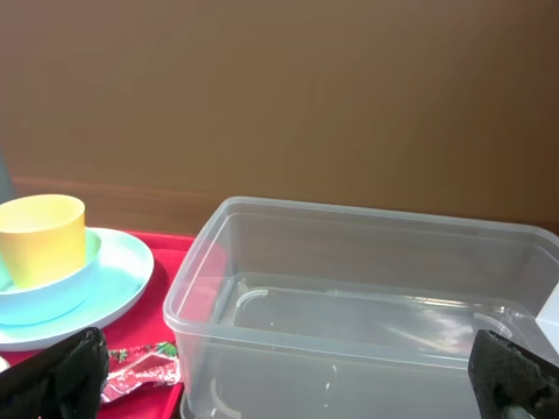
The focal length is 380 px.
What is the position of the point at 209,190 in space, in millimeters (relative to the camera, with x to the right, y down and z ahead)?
(-118, -32, 638)

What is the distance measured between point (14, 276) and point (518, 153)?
2.164 ft

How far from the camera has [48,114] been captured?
1.986 ft

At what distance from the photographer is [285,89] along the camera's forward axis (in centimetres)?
55.5

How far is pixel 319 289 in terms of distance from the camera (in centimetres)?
39.9

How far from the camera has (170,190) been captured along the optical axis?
2.101 ft

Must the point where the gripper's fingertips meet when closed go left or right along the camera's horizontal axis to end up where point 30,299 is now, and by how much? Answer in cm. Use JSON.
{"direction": "left", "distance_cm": 20.2}

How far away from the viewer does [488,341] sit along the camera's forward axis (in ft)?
0.283

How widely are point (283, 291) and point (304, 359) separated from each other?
0.181m

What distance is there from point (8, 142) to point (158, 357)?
0.545m

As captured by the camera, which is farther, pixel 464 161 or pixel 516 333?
pixel 464 161

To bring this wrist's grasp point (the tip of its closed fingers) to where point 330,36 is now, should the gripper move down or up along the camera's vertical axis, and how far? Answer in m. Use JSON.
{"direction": "up", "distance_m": 0.274}

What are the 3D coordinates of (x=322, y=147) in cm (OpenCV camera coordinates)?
(6.7, -9.7, 58.9)

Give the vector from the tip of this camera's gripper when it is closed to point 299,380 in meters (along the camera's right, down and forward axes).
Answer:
(0.010, 0.070, 0.135)

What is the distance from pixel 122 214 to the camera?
1.809 ft

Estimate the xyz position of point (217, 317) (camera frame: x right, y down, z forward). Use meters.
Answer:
(-0.057, 0.098, 0.346)

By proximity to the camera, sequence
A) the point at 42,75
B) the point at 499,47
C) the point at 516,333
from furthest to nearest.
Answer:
1. the point at 42,75
2. the point at 499,47
3. the point at 516,333

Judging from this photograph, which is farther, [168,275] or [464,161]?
[464,161]

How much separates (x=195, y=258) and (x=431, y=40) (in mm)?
446

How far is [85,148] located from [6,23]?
0.199m

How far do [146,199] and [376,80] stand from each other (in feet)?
1.295

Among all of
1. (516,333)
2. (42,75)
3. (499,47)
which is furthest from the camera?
(42,75)

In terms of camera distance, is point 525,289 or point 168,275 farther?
point 168,275

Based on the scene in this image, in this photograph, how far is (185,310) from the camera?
0.793 feet

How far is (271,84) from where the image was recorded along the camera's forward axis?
554mm

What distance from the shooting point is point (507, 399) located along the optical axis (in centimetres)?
7.9

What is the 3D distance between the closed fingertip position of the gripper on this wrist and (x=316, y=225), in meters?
0.270
